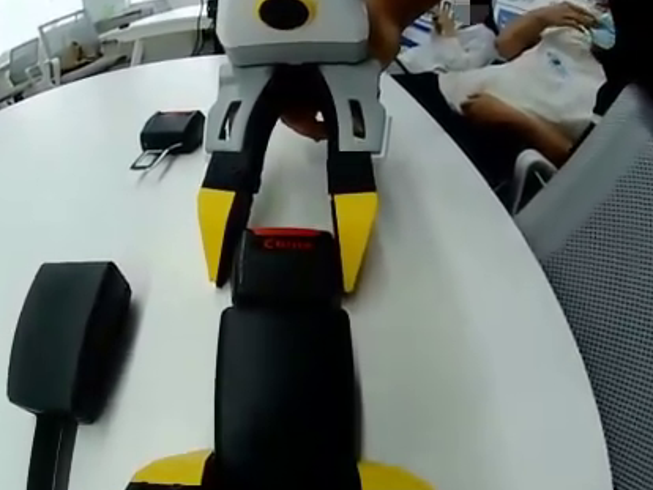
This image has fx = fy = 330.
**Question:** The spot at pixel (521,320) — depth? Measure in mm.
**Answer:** approx. 180 millimetres

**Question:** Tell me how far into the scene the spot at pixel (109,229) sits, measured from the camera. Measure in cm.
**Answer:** approx. 18.9 centimetres

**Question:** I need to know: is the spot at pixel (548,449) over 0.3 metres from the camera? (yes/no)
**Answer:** no

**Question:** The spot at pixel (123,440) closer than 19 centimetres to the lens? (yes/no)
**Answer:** yes

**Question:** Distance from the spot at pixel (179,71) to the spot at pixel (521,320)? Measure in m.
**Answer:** approx. 0.568 metres

